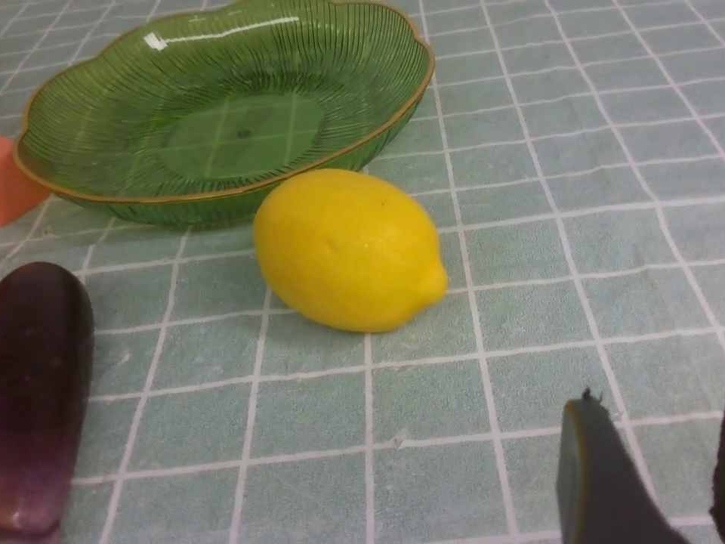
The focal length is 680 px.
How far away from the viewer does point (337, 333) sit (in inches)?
12.18

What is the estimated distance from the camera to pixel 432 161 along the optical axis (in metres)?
0.398

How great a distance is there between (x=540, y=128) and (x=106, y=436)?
0.286 m

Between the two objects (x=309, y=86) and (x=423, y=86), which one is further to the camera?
(x=309, y=86)

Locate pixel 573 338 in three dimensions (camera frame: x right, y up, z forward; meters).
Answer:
(0.089, -0.028, 0.285)

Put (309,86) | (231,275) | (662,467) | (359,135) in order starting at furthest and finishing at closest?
1. (309,86)
2. (359,135)
3. (231,275)
4. (662,467)

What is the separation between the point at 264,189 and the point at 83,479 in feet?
0.497

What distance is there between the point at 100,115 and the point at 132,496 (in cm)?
27.8

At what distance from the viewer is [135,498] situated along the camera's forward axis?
26.4 centimetres

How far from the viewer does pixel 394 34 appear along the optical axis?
17.61 inches

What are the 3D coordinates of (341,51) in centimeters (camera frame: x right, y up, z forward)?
(-1.4, 15.3, 48.2)

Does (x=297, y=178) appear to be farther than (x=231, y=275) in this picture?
No

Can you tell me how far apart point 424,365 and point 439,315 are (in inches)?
1.14

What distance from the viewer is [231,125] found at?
0.467 m

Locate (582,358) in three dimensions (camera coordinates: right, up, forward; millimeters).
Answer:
(90, -35, 276)

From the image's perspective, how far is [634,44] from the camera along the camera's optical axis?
458 mm

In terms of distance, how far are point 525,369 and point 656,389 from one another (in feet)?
0.165

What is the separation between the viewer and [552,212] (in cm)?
34.6

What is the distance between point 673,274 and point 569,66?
204 millimetres

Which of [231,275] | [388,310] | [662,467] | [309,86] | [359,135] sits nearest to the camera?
[662,467]

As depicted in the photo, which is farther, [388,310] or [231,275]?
[231,275]

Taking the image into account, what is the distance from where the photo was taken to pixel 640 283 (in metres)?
0.301

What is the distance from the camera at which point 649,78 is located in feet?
1.389
